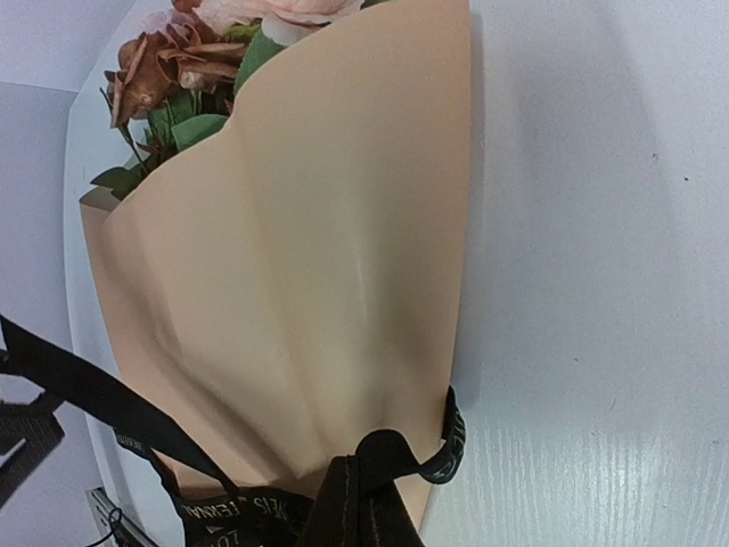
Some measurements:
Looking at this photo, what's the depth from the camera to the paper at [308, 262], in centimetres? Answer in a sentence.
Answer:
In this image, the depth of the paper at [308, 262] is roughly 11.9 cm.
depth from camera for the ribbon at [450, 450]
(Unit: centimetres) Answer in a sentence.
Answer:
The ribbon at [450, 450] lies at roughly 12.4 cm from the camera.
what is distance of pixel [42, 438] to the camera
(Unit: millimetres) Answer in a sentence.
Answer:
Pixel [42, 438] lies at roughly 112 mm from the camera.
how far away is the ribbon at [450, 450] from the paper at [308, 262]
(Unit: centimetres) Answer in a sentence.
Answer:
The straight-line distance between the paper at [308, 262] and the ribbon at [450, 450] is 8.0 cm.
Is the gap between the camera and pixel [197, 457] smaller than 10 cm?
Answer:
No
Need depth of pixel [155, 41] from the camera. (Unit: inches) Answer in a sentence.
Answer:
From the lens, pixel [155, 41] is about 6.1 in away.
